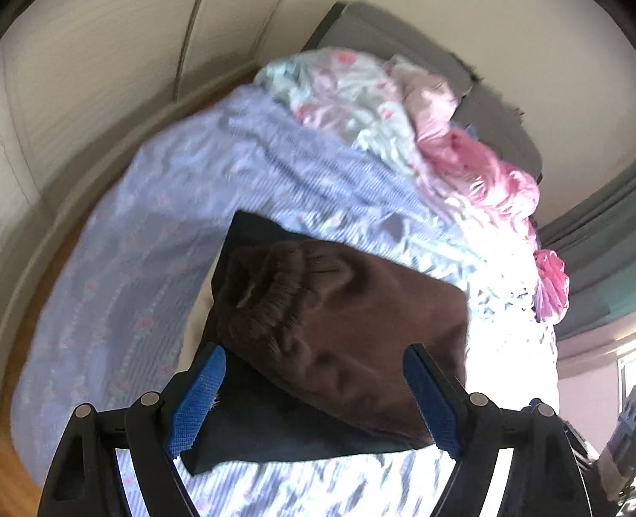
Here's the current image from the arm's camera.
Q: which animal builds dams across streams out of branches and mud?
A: a beaver
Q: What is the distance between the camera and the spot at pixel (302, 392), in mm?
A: 174 mm.
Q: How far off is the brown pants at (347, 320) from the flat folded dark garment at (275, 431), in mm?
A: 143 mm.
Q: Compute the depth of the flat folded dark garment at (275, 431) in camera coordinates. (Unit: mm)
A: 221 mm.
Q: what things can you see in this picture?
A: there's a bed with a light blue sheet, some dark folded clothes, crumpled pink and floral bedding, a grey headboard, a curtain and a black gripper with blue pads.
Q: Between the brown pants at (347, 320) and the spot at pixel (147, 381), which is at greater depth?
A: The spot at pixel (147, 381).
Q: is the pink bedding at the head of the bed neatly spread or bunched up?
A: it's bunched up in a crumpled heap.
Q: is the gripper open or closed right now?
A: it's open
